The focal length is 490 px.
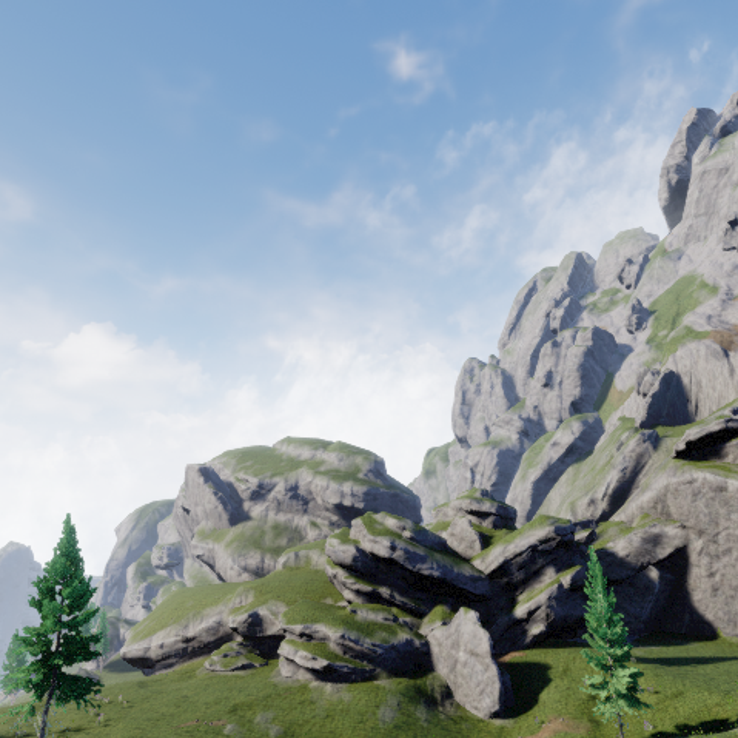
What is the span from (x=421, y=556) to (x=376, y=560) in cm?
508

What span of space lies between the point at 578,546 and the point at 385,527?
22.2 m

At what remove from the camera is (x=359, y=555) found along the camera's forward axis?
53.4 metres

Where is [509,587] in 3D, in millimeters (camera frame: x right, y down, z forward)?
(15650, 24748, 52966)

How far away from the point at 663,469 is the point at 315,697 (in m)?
49.5

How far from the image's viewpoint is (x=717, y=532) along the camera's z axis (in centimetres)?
5147

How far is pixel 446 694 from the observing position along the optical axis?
43644 millimetres

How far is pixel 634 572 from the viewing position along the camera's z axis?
54.7 meters

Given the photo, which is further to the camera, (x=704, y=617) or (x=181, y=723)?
(x=704, y=617)

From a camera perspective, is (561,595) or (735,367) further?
(735,367)

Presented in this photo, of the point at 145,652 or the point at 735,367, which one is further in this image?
the point at 735,367

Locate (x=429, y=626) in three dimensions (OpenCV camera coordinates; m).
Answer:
(6.24, 27.07, 48.98)

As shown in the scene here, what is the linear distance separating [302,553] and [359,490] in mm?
14207

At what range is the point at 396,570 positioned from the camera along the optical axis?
53.1 m

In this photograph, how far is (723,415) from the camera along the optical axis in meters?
58.2

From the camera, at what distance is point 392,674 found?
4479cm

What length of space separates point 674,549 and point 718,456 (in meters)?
12.0

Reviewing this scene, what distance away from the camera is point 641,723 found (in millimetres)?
35468

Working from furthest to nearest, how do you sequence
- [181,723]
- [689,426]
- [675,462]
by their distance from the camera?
1. [689,426]
2. [675,462]
3. [181,723]

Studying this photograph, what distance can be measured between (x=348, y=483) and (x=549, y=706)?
144ft

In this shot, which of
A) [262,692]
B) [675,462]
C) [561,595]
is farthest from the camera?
[675,462]

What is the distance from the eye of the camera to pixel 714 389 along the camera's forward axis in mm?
77063

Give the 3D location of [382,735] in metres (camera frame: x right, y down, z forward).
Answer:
(1.08, 29.27, 36.44)
